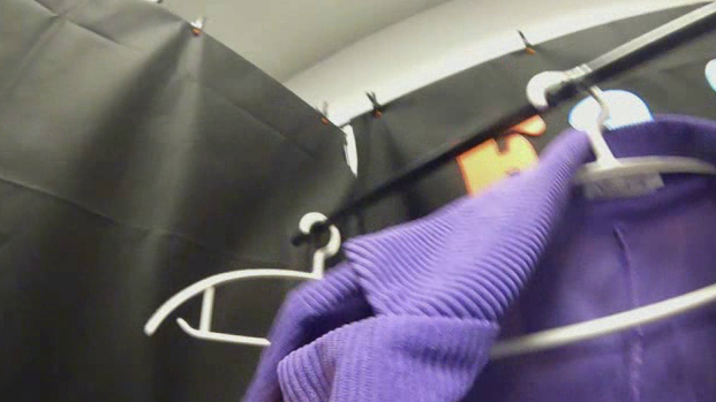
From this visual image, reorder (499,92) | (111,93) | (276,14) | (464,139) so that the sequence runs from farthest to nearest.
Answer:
(276,14), (499,92), (111,93), (464,139)

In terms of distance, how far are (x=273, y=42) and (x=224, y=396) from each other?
2500mm

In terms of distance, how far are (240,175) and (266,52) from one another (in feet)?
6.749

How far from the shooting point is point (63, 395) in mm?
304

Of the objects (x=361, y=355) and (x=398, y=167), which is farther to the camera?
(x=398, y=167)

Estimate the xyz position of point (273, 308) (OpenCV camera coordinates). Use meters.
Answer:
(-0.172, 0.250, 0.715)

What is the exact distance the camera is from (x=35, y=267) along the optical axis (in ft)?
1.132

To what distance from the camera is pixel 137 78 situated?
60.6 centimetres

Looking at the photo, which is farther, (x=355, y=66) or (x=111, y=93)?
(x=355, y=66)

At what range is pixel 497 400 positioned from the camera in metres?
0.140

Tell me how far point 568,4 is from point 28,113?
2.245m

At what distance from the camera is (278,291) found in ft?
2.434

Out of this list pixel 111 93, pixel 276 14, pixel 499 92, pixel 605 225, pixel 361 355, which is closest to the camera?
pixel 361 355

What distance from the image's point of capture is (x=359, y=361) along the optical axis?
96 mm

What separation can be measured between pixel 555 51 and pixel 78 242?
1.265m

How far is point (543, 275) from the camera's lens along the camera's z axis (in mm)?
173

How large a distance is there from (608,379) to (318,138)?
1.097 meters

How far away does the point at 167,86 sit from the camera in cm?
67.4

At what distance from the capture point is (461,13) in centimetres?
193.7

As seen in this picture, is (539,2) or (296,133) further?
(539,2)

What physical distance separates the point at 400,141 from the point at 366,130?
171 millimetres

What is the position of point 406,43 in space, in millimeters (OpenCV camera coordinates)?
(316, -1133, 2121)

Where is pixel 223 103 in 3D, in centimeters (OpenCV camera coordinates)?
(-31.8, -27.3, 81.5)
